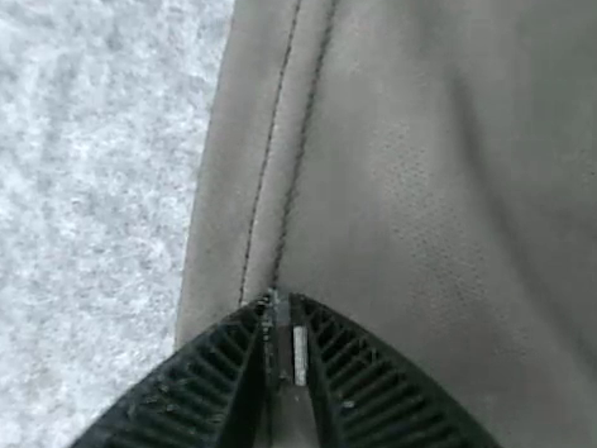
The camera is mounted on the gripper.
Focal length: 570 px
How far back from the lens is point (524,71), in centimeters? 12cm
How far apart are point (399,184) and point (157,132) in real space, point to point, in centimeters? 5cm
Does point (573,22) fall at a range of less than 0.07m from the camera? no
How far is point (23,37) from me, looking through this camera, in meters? 0.12m
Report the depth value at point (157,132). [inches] 5in
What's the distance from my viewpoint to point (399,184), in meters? 0.12m
